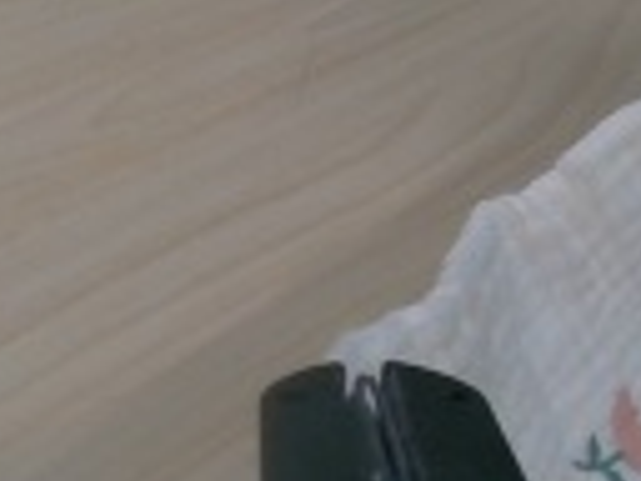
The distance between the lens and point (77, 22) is 34.6 centimeters.
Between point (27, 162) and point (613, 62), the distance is 22.9 centimeters.
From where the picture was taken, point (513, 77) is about 38.9 centimeters away.
